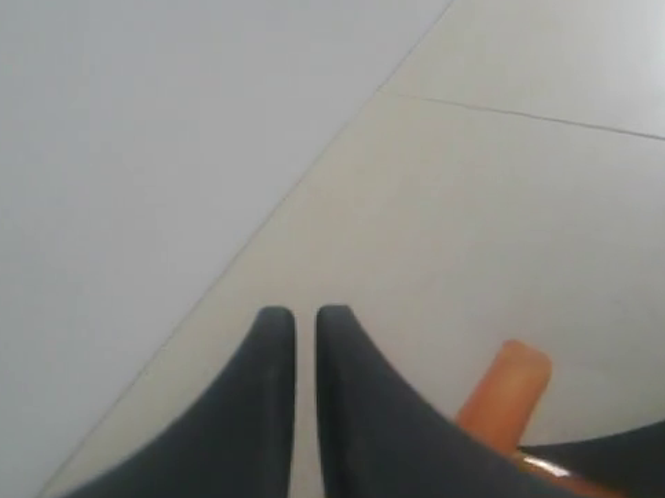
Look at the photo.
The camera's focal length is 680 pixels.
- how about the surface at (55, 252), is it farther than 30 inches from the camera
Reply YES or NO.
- NO
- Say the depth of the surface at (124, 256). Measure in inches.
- ~15.8 inches
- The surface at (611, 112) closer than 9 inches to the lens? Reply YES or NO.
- NO
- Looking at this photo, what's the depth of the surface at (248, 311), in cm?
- ~48.9 centimeters
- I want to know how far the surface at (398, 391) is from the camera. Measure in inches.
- ~3.5 inches
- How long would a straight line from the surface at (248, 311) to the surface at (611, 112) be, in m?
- ~0.330 meters
